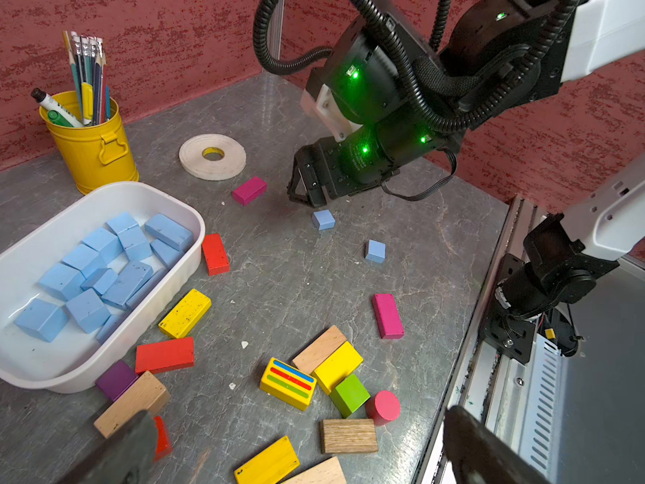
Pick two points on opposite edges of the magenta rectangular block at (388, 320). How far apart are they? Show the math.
True size: about 6.1 cm
Edges: (382, 294), (393, 338)
Size in pixels = sqrt((393 - 382)^2 + (338 - 294)^2) = 45 px
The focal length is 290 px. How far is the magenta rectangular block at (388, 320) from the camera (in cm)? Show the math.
Depth = focal length * true size / size in pixels = 290 * 6.1 / 45 = 39.3 cm
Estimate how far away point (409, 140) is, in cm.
26.6
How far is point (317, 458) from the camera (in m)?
0.31
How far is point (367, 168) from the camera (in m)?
0.31
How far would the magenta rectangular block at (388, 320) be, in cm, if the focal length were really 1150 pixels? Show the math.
Depth = focal length * true size / size in pixels = 1150 * 6.1 / 45 = 155.9 cm
